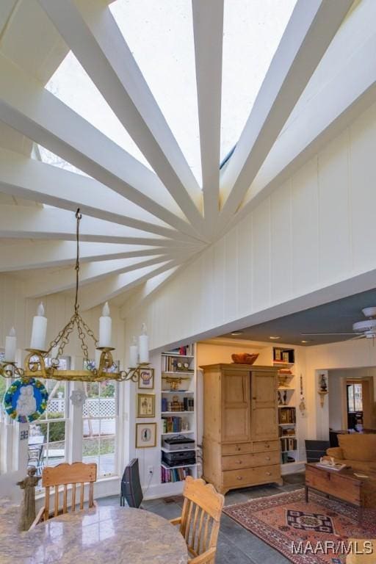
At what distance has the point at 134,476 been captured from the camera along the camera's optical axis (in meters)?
3.41

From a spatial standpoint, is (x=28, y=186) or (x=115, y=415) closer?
(x=28, y=186)

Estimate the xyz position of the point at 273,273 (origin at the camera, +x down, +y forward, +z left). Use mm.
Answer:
(-48, 2152, -489)

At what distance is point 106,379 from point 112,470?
3.82 metres

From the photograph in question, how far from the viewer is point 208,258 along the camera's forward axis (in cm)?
300

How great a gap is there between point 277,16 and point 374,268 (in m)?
1.03

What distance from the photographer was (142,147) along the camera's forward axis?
1.46 metres

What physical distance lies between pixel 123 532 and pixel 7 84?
2.48m

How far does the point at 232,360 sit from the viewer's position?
650 cm

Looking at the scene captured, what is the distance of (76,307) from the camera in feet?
7.16

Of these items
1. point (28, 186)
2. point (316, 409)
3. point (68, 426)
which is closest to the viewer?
point (28, 186)

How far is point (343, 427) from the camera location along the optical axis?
28.4 feet

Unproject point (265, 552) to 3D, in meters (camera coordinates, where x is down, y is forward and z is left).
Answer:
(2.66, 3.71, -0.76)

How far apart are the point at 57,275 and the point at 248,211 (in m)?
2.31

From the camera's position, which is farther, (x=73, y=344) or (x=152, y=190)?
(x=73, y=344)

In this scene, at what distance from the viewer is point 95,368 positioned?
7.58 ft

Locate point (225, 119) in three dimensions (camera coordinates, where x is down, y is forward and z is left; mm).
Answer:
(-839, 1940, -191)

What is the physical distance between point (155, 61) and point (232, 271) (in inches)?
54.3

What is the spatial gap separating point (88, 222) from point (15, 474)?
10.7 feet

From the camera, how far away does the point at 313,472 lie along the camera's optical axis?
4.91 meters

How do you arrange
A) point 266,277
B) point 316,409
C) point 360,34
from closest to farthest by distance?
1. point 360,34
2. point 266,277
3. point 316,409

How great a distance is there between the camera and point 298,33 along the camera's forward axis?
3.39 ft
